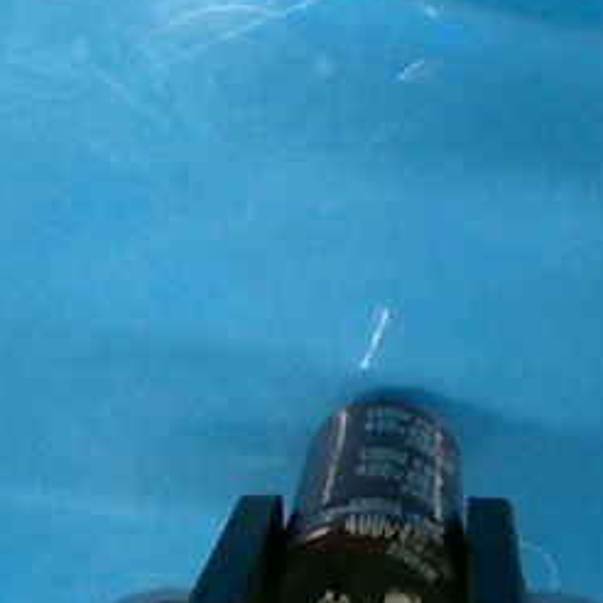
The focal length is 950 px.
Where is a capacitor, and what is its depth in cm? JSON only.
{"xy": [378, 528], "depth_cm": 13.5}
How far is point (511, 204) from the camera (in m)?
0.179
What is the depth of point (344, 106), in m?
0.175
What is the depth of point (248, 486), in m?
0.195
